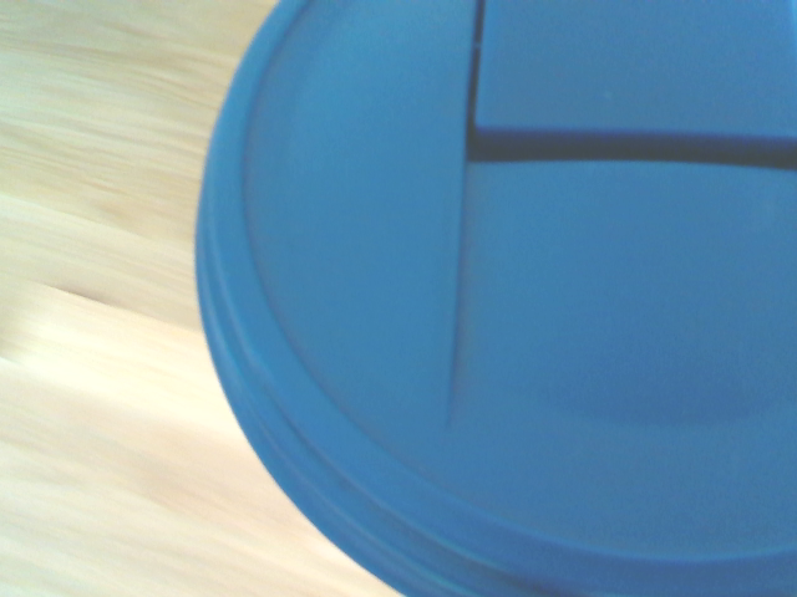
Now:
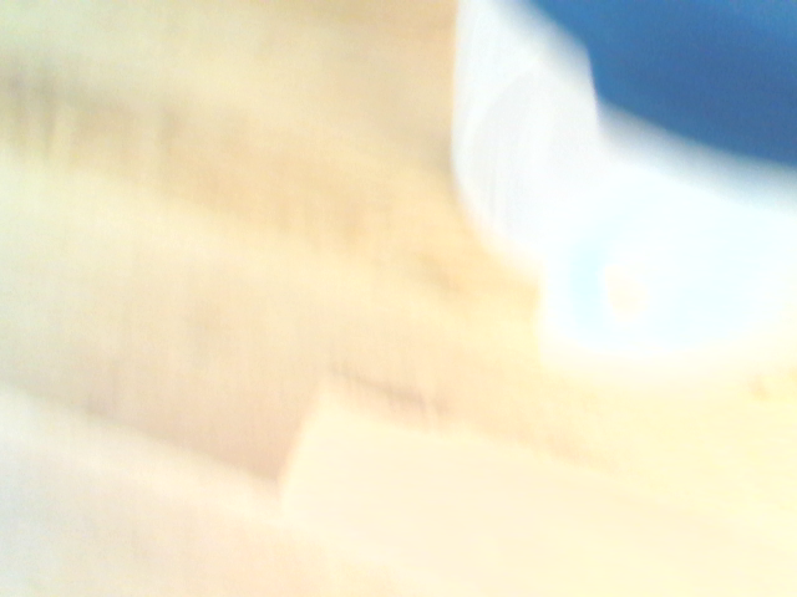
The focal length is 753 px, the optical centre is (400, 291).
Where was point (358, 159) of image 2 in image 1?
[80, 135]
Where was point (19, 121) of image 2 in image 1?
out of view
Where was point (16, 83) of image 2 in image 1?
out of view
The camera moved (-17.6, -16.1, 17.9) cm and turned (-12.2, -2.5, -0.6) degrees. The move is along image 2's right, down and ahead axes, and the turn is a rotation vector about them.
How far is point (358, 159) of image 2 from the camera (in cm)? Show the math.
Same point in image 1: (80, 135)
Lens distortion: small
With the camera's turn undone = (80, 135) rotated by (12.2, 2.5, 0.6) degrees = (100, -42)
Shift in x = 100 - 358 = -258 px
Pixels from centre = 100 - 400 = -300 px
Depth = (focal length × move right - pixels from centre × move ahead) / shift = (753 × (-17.6) - (-300) × 17.9) / (-258) = (-13252.8 - (-5370)) / (-258) = -7882.8 / (-258) = 30.6 cm
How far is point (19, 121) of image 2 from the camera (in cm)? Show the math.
Same point in image 1: out of view, so can't triangulate
Depth by eye ≈ 31.6 cm
